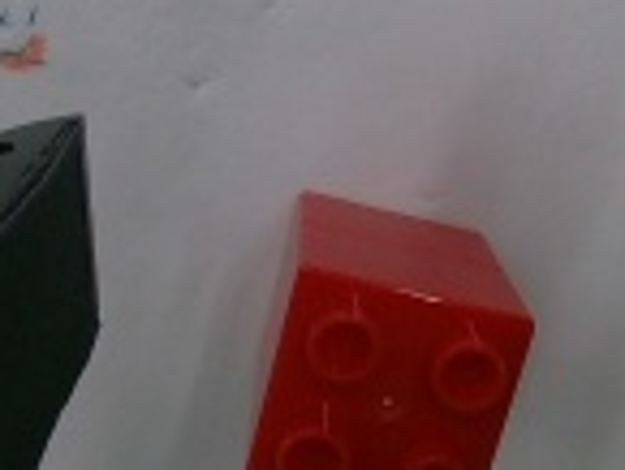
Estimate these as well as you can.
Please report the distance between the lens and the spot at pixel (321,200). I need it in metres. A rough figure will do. 0.15
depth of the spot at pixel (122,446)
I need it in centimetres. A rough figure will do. 16
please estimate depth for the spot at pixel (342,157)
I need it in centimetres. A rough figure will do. 15
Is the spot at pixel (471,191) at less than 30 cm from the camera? yep
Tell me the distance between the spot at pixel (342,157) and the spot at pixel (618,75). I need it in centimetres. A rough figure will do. 5
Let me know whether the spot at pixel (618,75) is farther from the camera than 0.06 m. yep
